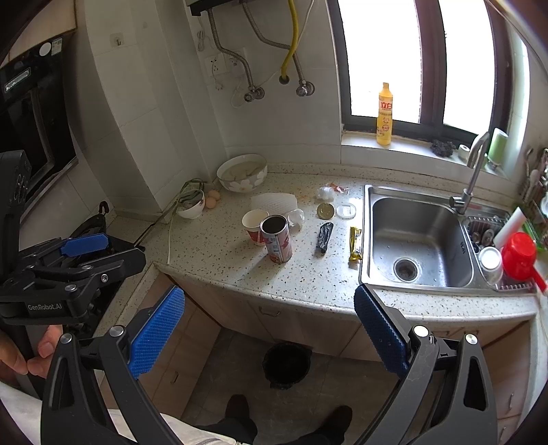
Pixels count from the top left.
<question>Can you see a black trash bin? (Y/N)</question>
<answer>Y</answer>
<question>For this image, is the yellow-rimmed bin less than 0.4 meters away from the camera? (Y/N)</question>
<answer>No yellow-rimmed bin in view, so I can't say.</answer>
